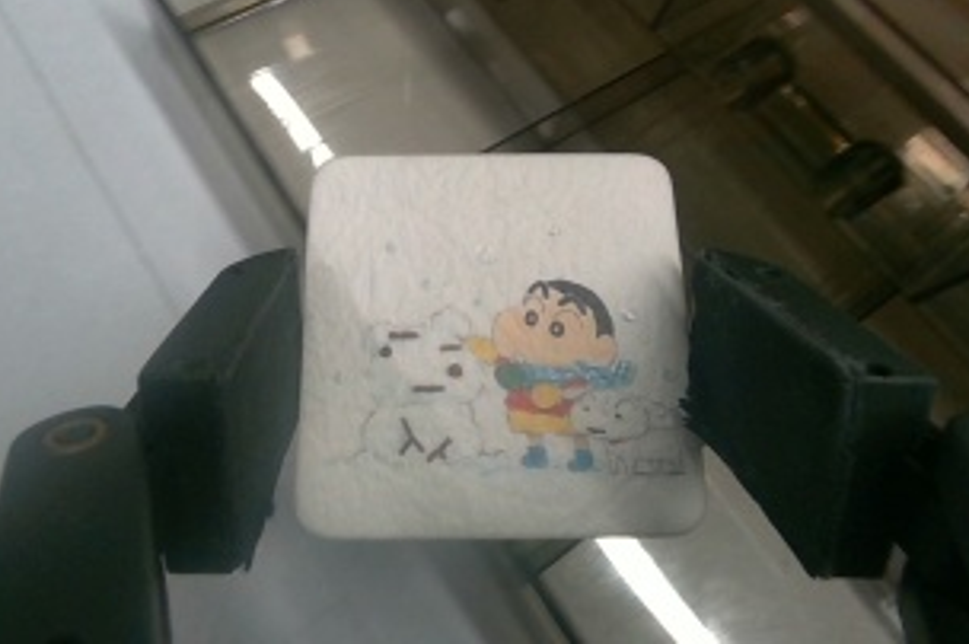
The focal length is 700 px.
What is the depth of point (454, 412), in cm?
8.5
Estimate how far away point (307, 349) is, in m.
0.090
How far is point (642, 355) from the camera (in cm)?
8.7
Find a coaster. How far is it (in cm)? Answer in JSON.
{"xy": [495, 365], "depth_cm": 8.6}
